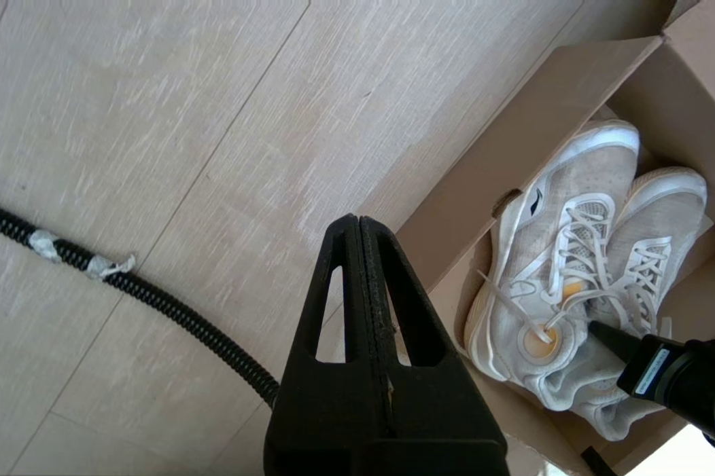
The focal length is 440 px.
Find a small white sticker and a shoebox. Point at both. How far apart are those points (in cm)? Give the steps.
Small white sticker: pixel (662, 354), depth ≈ 36.1 cm
Shoebox: pixel (671, 79), depth ≈ 33.4 cm
Gap in the image plane ≈ 21.8 cm
Depth gap = 36.1 - 33.4 = 2.7 cm
Total distance = sqrt(gap in the image plane^2 + depth gap^2) = sqrt(21.8^2 + 2.7^2) = 22.0 cm
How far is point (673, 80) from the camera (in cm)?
33.4
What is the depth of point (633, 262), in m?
0.414
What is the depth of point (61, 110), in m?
0.387
